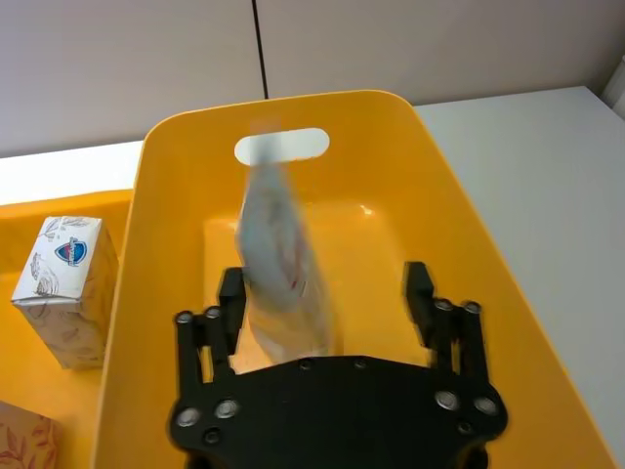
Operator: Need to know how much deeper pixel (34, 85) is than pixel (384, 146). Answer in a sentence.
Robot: Compared with pixel (384, 146), pixel (34, 85) is farther from the lens by 5.7cm.
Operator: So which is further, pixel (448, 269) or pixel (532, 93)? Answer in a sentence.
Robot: Of pixel (448, 269) and pixel (532, 93), the one farther from the camera is pixel (532, 93).
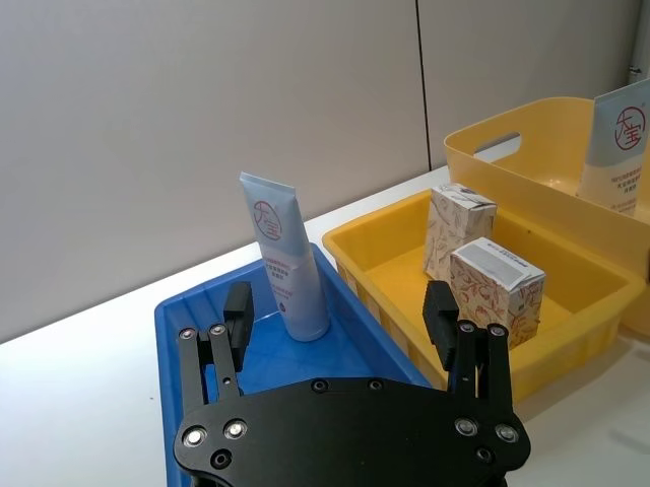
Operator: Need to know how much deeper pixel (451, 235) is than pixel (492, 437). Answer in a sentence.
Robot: Compared with pixel (492, 437), pixel (451, 235) is farther from the lens by 28.5cm.
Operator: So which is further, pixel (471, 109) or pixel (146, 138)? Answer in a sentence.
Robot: Of pixel (471, 109) and pixel (146, 138), the one farther from the camera is pixel (471, 109).
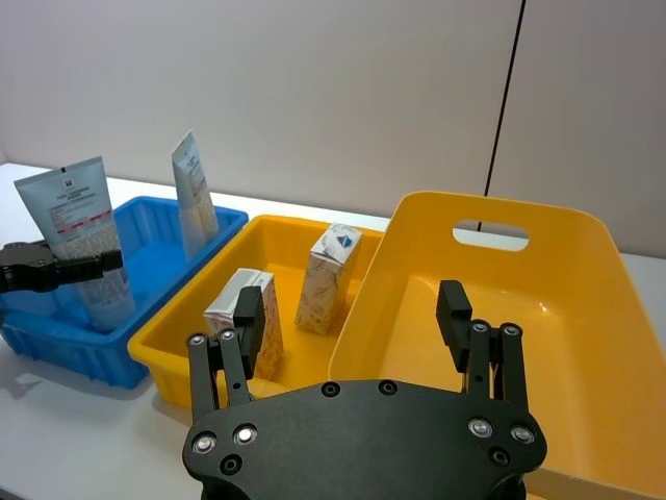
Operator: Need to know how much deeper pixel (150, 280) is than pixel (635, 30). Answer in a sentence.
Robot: Compared with pixel (635, 30), pixel (150, 280) is farther from the lens by 10.4cm.
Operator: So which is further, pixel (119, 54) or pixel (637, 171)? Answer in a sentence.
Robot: Of pixel (119, 54) and pixel (637, 171), the one farther from the camera is pixel (119, 54).
